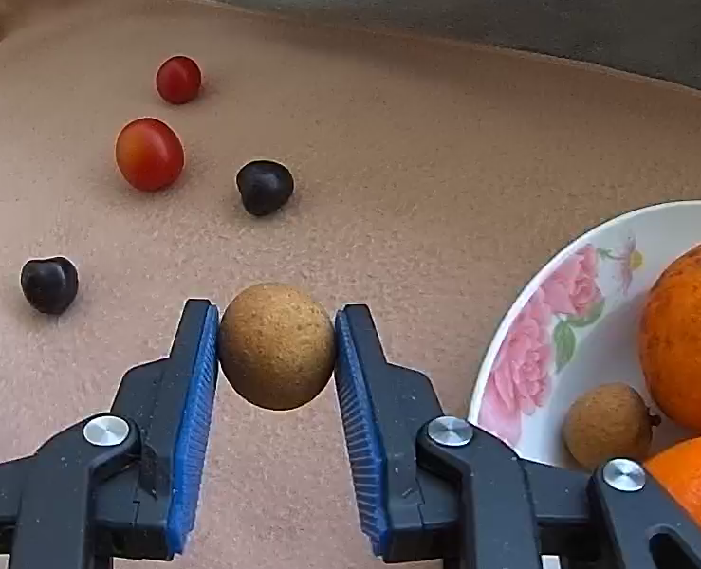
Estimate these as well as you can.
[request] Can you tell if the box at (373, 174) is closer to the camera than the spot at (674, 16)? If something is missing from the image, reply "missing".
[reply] missing
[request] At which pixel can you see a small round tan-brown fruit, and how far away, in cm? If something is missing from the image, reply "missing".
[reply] (278, 357), 11.5 centimetres
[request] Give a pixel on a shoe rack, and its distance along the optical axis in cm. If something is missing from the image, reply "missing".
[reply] missing
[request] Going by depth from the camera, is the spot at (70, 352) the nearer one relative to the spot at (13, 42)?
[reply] yes
